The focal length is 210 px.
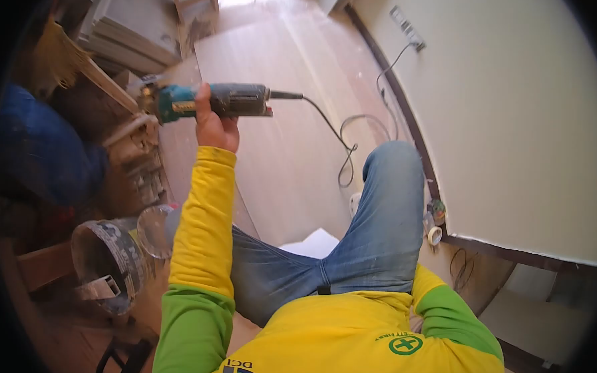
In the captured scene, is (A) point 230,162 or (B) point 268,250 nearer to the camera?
(A) point 230,162

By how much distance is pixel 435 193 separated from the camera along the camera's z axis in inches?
33.84

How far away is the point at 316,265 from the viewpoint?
1.408 ft

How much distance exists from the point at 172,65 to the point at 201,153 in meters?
0.771

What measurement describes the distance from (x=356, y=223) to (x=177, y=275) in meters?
0.362

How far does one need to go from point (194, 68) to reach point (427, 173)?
119.7 centimetres

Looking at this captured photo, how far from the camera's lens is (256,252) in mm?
392

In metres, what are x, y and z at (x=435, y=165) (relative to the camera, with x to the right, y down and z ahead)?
(0.643, -0.098, 0.813)

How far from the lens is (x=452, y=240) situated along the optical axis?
0.850 m

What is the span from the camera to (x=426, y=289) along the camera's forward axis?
353 mm

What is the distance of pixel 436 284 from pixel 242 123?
0.804 meters

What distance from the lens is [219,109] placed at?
0.304m

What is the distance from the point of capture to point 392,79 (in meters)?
0.834

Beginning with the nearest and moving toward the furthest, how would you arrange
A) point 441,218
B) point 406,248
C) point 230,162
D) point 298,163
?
point 230,162 → point 406,248 → point 298,163 → point 441,218

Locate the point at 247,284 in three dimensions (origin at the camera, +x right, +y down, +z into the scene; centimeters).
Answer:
(-9.7, 18.5, 35.4)

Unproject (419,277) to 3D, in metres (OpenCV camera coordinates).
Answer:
(0.280, 0.216, 0.389)

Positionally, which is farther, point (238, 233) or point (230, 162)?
point (238, 233)

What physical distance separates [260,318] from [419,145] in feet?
3.157

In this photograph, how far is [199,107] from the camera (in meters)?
0.280

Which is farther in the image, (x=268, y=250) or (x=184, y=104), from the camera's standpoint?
(x=268, y=250)

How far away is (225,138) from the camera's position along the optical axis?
0.307 metres

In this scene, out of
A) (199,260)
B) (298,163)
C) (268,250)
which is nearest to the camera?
(199,260)

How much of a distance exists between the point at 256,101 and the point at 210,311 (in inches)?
12.83
